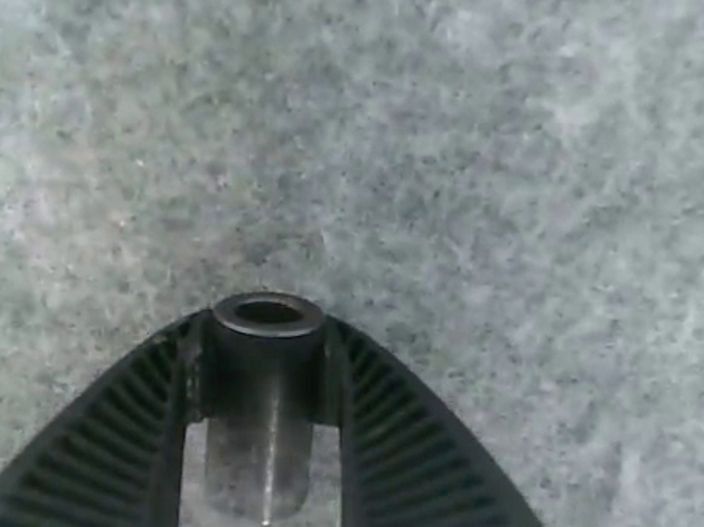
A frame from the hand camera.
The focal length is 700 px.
From the lens, the black sleeve at (264, 386) is about 11.3 centimeters away.
From the lens, the spot at pixel (227, 275) is about 13.0 centimeters away.
The distance between the lens and the spot at pixel (78, 8) is 12.1 centimeters.
From the camera, the spot at pixel (296, 62) is more distant than the spot at pixel (435, 450) by 2.7 centimeters.
Checking the spot at pixel (491, 502) against the spot at pixel (320, 251), the farther from the camera turns out to be the spot at pixel (320, 251).
